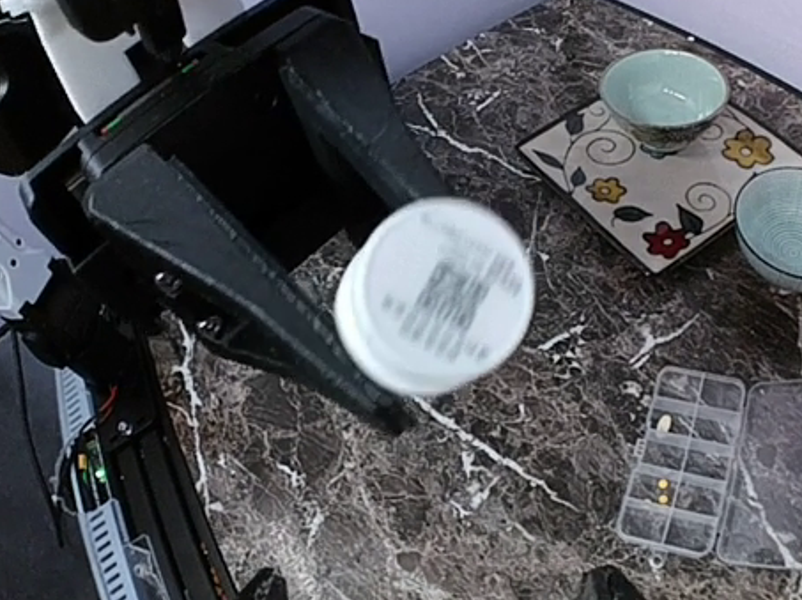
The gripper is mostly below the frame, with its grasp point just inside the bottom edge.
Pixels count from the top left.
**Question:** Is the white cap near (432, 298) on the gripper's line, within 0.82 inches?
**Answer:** no

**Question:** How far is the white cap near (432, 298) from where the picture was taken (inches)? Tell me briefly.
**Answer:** 3.2 inches or so.

